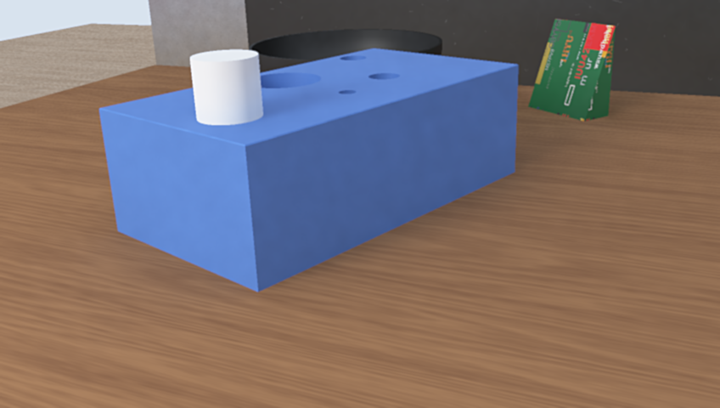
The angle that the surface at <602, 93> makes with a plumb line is 0°.
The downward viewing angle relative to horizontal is 20°.
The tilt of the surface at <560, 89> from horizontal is 69°.
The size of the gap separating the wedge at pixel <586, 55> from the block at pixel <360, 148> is 5.0 inches.
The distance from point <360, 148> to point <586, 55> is 11.0 inches.
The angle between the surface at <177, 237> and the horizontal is 90°.
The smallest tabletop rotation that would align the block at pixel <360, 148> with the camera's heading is 43°.
